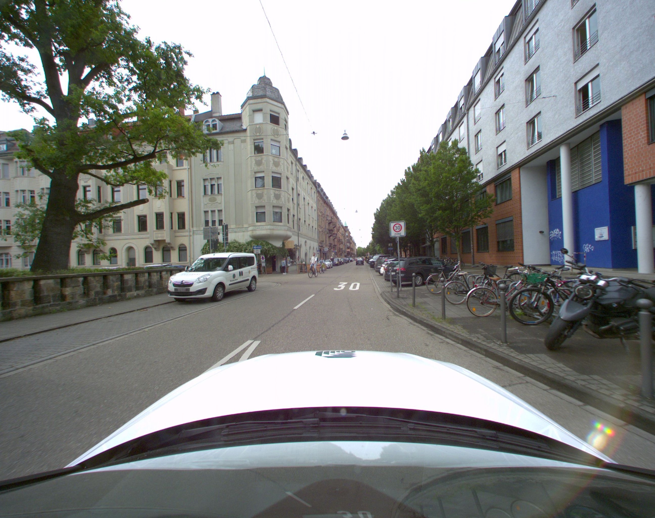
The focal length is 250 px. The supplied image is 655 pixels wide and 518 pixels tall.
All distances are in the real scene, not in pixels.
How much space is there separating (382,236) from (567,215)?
1360 inches

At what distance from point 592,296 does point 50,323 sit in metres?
11.0

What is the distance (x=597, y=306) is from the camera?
11.1 ft

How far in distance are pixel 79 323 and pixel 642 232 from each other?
19399mm

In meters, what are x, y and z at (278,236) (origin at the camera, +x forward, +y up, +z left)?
(26.65, 2.24, 5.86)

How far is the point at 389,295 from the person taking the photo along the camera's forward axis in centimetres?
942

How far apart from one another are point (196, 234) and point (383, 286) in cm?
2373

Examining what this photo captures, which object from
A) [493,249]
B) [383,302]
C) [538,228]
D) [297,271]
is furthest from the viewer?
[297,271]

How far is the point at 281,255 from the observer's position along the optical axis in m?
27.6

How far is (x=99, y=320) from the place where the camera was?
6.57 m

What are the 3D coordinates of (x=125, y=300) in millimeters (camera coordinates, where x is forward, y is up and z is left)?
(9437, -1639, 7933)

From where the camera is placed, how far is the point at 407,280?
1205cm

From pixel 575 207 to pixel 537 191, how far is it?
3731 millimetres

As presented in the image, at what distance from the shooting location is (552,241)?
15843mm

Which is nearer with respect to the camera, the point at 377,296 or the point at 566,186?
the point at 377,296

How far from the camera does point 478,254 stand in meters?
23.4

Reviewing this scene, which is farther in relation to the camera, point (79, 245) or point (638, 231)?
point (79, 245)

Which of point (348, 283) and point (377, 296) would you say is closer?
point (377, 296)

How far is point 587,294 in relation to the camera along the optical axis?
3.28 metres

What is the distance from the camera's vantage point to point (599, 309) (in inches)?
130

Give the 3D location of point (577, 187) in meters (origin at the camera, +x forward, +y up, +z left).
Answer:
(13.78, 3.90, -13.79)

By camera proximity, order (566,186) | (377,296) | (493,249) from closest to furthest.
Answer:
(377,296)
(566,186)
(493,249)

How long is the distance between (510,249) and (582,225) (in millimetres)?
5641
